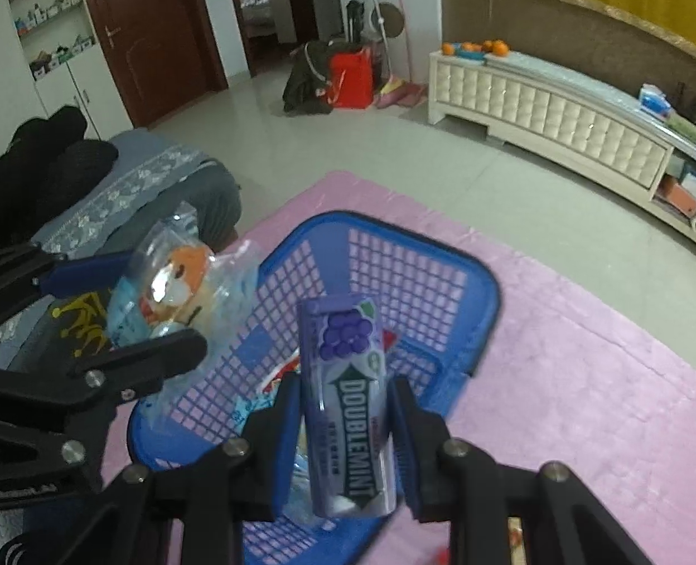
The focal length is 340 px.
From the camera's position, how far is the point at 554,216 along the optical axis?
1038mm

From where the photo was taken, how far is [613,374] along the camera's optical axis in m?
0.283

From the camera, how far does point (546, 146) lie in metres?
1.174

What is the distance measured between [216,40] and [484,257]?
8.908 feet

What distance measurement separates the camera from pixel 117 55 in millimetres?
1548

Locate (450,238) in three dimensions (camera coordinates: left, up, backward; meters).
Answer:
(-0.134, 0.057, -0.429)

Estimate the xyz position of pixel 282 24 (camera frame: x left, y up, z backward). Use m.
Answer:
(0.674, 2.718, -2.788)

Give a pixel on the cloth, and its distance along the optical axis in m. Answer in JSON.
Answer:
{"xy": [622, 418], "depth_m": 0.250}

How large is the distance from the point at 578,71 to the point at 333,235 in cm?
163.6

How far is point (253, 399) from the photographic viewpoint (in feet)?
0.950

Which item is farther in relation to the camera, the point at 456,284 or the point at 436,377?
the point at 436,377

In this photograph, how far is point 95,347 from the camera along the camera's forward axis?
553 millimetres

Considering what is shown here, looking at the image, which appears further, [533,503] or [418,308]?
[418,308]

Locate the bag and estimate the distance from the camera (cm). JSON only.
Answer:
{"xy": [182, 290], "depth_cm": 11.4}

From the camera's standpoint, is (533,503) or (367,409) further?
(367,409)

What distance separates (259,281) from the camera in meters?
0.263

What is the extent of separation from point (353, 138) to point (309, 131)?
0.857 ft

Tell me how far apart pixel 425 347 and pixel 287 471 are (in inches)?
10.62

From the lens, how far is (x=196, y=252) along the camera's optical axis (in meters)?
0.120
